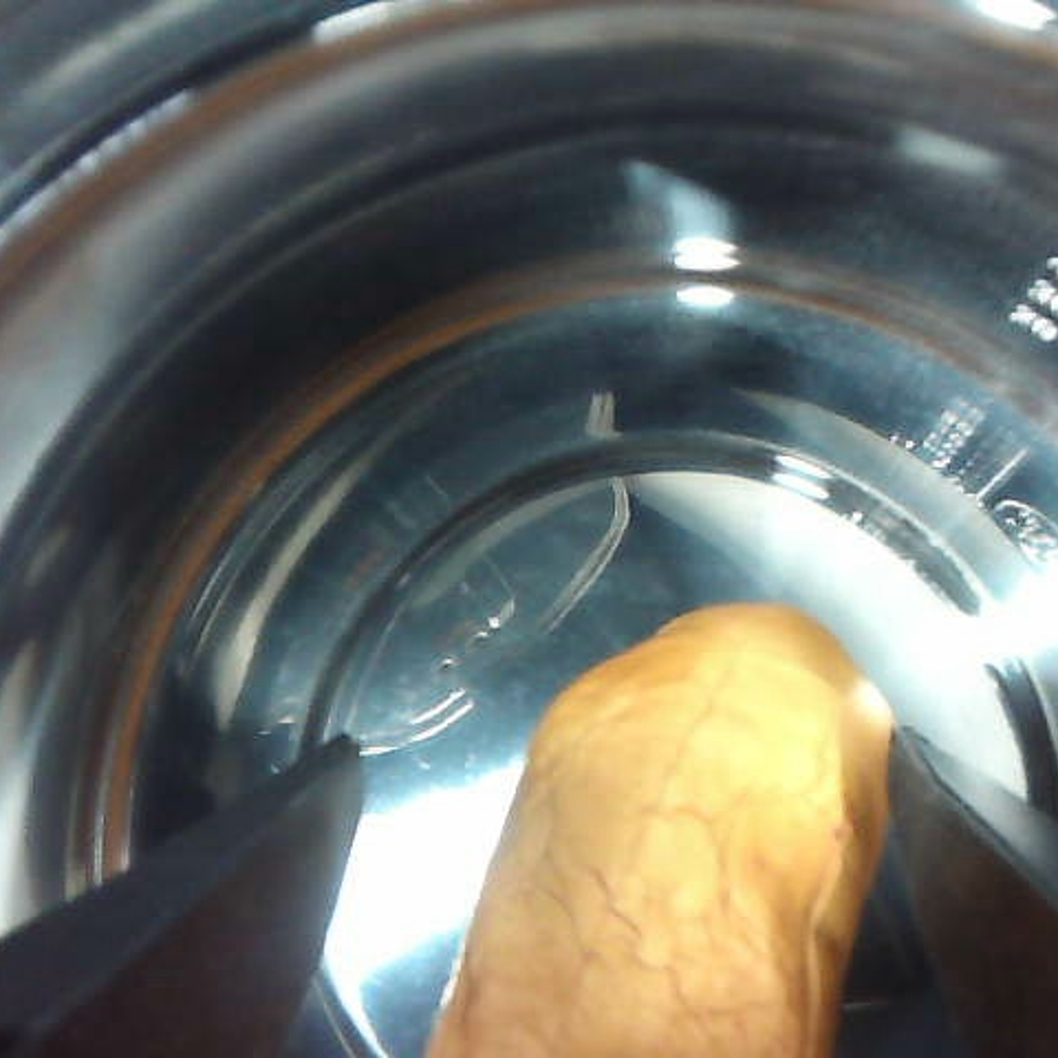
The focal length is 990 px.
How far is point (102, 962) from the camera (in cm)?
7.5
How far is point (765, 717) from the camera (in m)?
0.12
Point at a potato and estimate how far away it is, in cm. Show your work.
Pixel: (686, 858)
Edges: (513, 809), (864, 892)
Size in pixels = √((864 − 513)² + (892 − 809)²) = 361 px
True size ≈ 4.2 cm
Distance = focal length × true size / size in pixels = 990 × 4.2 / 361 = 11.5 cm
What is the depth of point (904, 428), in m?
0.17
